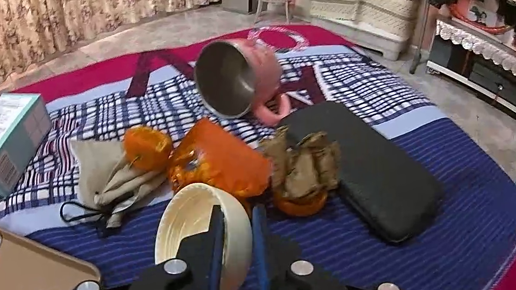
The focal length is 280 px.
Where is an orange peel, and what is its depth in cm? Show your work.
Position in the image: (146, 149)
Edge pixels: (140, 171), (152, 127)
Span in pixels = sqrt((152 - 140)^2 + (171 - 127)^2) = 46 px
Actual span: about 3.7 cm
Distance = focal length * actual span / span in pixels = 280 * 3.7 / 46 = 22.5 cm
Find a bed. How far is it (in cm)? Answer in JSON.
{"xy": [465, 264], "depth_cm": 14.7}
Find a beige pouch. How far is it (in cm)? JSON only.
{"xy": [110, 178], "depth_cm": 20.6}
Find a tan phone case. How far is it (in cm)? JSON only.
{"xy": [17, 278], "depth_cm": 14.6}
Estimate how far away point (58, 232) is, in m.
0.180
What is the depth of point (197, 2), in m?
2.617
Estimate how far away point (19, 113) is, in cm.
22.2
